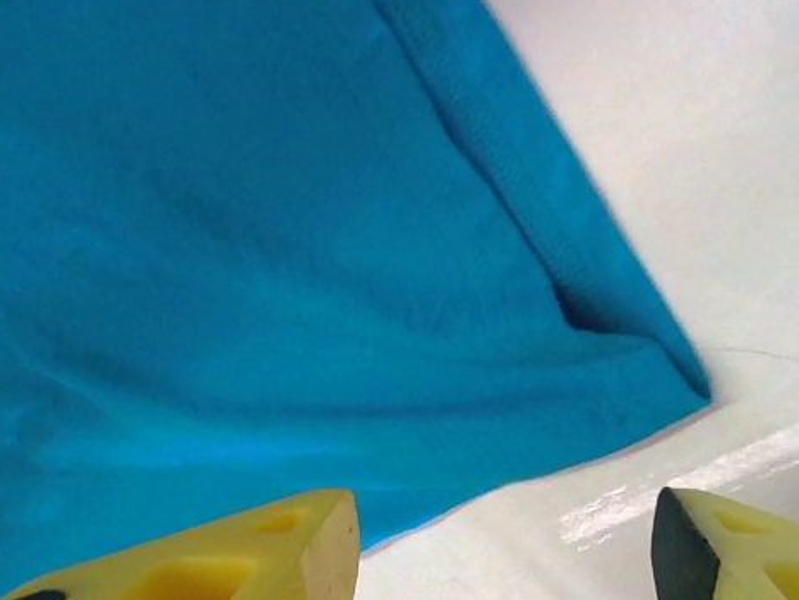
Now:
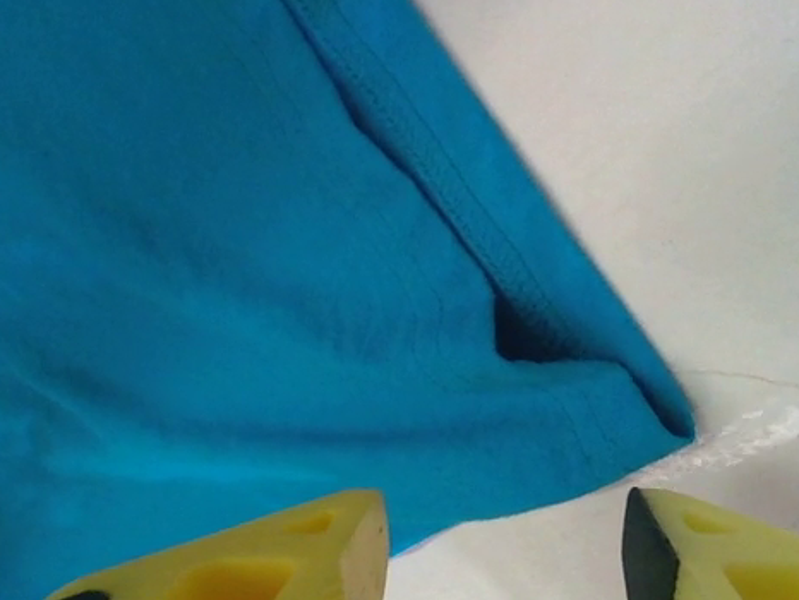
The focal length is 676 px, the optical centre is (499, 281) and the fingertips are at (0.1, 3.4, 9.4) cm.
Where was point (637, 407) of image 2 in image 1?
[668, 375]
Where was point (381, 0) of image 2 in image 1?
[483, 40]
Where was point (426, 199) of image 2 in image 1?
[499, 202]
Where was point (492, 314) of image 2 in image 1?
[548, 299]
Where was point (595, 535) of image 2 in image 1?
[619, 493]
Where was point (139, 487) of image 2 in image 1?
[146, 473]
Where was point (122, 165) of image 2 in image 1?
[199, 161]
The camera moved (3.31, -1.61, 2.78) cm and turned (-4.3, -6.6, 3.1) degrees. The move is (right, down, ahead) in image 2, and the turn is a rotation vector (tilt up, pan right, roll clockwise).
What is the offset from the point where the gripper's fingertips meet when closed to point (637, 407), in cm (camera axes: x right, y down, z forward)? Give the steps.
In image 1: (668, 375)
Lens distortion: small
With the camera's turn undone = (668, 375) rotated by (4.3, 6.6, -3.1) degrees = (756, 315)
Parallax in x = 756 − 637 = 119 px
Pixels from centre = 756 − 499 = 257 px
Depth = (focal length × move right − pixels from centre × move ahead) / parallax = (676 × 3.31 − 257 × 2.78) / 119 = (2237.56 − 714.46) / 119 = 1523.1 / 119 = 12.8 cm
Right of the camera = (x − centre x) × depth / focal length = (637 − 499) × 12.8 / 676 = 2.6 cm
Down from the camera = (y − centre y) × depth / focal length = (407 − 281) × 12.8 / 676 = 2.4 cm
Offset = (right, down, depth) − fingertips = (2.6, 2.4, 12.8) − (0.1, 3.4, 9.4) = (2.5, -1.0, 3.4) cm
Would the fingertips close on that exact spot? no
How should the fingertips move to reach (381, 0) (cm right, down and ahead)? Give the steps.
In image 1: (483, 40)
Lens distortion: small
With the camera's turn undone = (483, 40) rotated by (4.3, 6.6, -3.1) degrees = (547, -21)
Parallax in x = 547 − 381 = 166 px
Pixels from centre = 547 − 499 = 48 px
Depth = (focal length × move right − pixels from centre × move ahead) / parallax = (676 × 3.31 − 48 × 2.78) / 166 = (2237.56 − 133.44) / 166 = 2104.12 / 166 = 12.7 cm
Right of the camera = (x − centre x) × depth / focal length = (381 − 499) × 12.7 / 676 = -2.2 cm
Down from the camera = (y − centre y) × depth / focal length = (0 − 281) × 12.7 / 676 = -5.3 cm
Offset = (right, down, depth) − fingertips = (-2.2, -5.3, 12.7) − (0.1, 3.4, 9.4) = (-2.3, -8.7, 3.3) cm
Would the fingertips close on that exact spot? no
